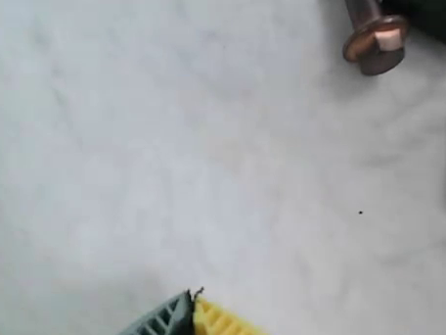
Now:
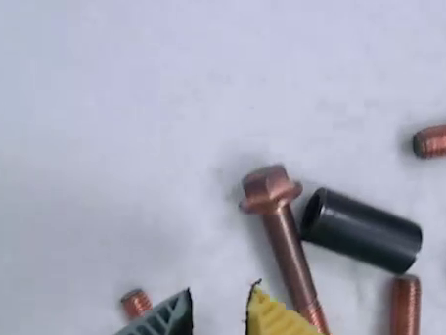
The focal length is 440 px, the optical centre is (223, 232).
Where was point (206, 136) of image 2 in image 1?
out of view
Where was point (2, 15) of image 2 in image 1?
out of view
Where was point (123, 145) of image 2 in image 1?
out of view
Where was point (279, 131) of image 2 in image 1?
out of view
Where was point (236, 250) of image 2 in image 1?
out of view
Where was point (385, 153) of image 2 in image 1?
out of view
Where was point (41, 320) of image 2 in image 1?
out of view
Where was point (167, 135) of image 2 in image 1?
out of view
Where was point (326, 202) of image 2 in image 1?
out of view
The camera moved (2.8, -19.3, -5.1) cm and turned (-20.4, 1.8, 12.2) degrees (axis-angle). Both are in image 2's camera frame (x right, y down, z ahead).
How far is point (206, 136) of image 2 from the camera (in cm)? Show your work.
Same point in image 1: out of view, so can't triangulate
Depth by eye ~ 14.9 cm
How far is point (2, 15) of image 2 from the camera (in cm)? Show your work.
Same point in image 1: out of view, so can't triangulate
Depth by eye ~ 14.2 cm
